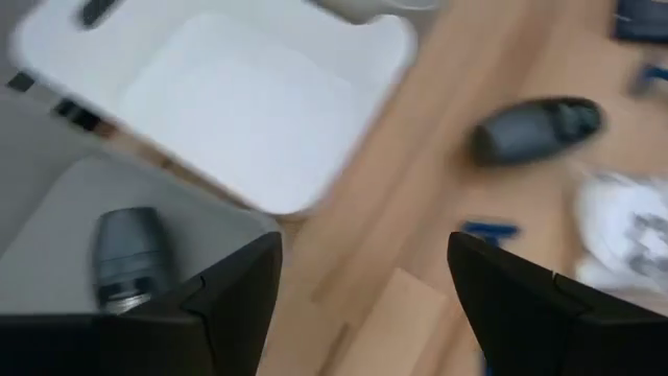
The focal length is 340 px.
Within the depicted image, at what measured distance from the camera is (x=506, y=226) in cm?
24.3

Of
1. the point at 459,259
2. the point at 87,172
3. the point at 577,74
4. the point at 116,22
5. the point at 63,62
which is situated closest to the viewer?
the point at 459,259

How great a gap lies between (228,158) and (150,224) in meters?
0.071

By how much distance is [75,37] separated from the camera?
0.194m

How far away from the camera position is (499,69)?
0.925 ft

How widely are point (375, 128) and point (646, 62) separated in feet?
0.805

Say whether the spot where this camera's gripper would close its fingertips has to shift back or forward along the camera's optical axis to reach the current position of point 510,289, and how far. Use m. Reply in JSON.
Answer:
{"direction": "back", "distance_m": 0.035}

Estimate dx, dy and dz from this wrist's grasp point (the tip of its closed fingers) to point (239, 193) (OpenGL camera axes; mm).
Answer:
(-58, 18, -58)

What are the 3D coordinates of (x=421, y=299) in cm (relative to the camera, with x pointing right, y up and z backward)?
(5.9, -7.5, -23.5)

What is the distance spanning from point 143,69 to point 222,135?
77 mm

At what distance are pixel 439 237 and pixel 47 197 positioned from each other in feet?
0.931

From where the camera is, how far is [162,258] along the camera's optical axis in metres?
0.205

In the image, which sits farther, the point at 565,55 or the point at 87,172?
the point at 565,55

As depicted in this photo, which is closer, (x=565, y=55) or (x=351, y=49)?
(x=351, y=49)

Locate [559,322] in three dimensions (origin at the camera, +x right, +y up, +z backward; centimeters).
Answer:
(4.0, -2.4, -6.0)

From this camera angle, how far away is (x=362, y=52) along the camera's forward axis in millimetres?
231

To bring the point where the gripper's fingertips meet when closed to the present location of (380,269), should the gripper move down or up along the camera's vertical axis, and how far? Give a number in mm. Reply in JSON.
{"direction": "down", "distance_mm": 37}

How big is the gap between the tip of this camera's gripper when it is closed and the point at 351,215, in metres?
0.138

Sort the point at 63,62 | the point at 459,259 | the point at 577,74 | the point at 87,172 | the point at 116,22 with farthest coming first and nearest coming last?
the point at 577,74 > the point at 87,172 > the point at 116,22 > the point at 63,62 > the point at 459,259

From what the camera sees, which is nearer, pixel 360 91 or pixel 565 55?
pixel 360 91

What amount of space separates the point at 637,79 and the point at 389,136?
220mm

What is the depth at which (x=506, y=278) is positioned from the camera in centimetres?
7.5

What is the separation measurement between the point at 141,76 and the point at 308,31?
130mm

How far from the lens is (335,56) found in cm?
25.4

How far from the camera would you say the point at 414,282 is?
23.7 cm

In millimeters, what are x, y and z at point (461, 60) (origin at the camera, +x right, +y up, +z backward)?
(105, 110, -283)

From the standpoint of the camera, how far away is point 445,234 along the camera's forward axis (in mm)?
247
